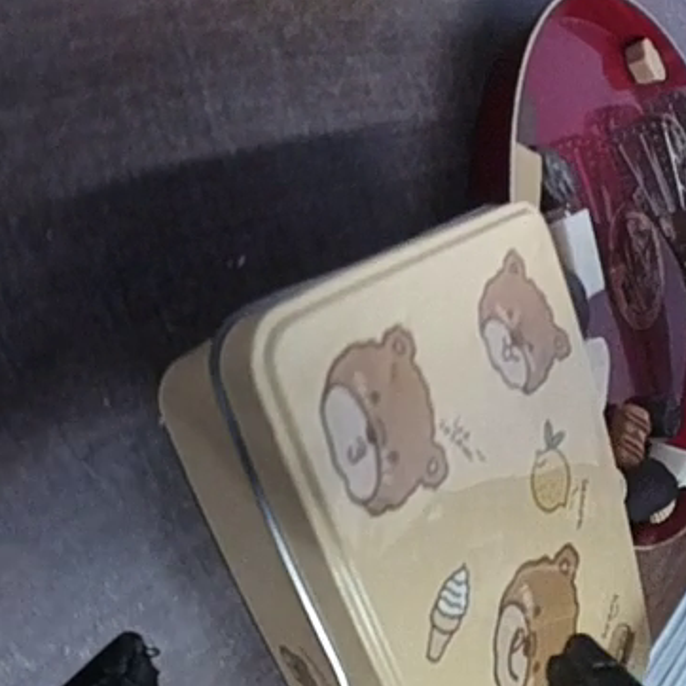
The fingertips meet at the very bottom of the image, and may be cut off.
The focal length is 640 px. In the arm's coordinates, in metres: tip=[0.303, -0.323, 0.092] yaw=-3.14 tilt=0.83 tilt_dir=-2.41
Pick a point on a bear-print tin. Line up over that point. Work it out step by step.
Bear-print tin: pixel (389, 431)
Going straight down, the gripper lands at: (154, 560)
Offset right in the picture ≈ 0.032 m
Offset up in the picture ≈ 0.038 m
Picture right, in the arm's axes = (cos(yaw), sin(yaw)) = (cos(-3.14), sin(-3.14)) = (-1.000, -0.002)
Picture up, in the arm's axes = (-sin(yaw), cos(yaw)) = (0.002, -1.000)
Move = offset right * picture right + offset up * picture up = 0.032 * (-1.000, -0.002) + 0.038 * (0.002, -1.000) = (-0.032, -0.038) m
New position = tip + move = (0.303, -0.323) + (-0.032, -0.038) = (0.271, -0.361) m
Distance to move = sqrt((-0.032)^2 + (-0.038)^2) = 0.050 m
Lined up before moving (within 0.02 m)? 0.050 >= 0.02, so no
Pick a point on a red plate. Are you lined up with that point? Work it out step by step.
Red plate: pixel (573, 86)
Going straight down, the gripper lands at: (154, 560)
Offset right in the picture ≈ 0.201 m
Offset up in the picture ≈ 0.201 m
Picture right, in the arm's axes = (cos(yaw), sin(yaw)) = (cos(-3.14), sin(-3.14)) = (-1.000, -0.002)
Picture up, in the arm's axes = (-sin(yaw), cos(yaw)) = (0.002, -1.000)
Move = offset right * picture right + offset up * picture up = 0.201 * (-1.000, -0.002) + 0.201 * (0.002, -1.000) = (-0.201, -0.201) m
New position = tip + move = (0.303, -0.323) + (-0.201, -0.201) = (0.102, -0.524) m
Distance to move = sqrt((-0.201)^2 + (-0.201)^2) = 0.284 m
Lined up (within 0.02 m)? 0.284 >= 0.02, so no
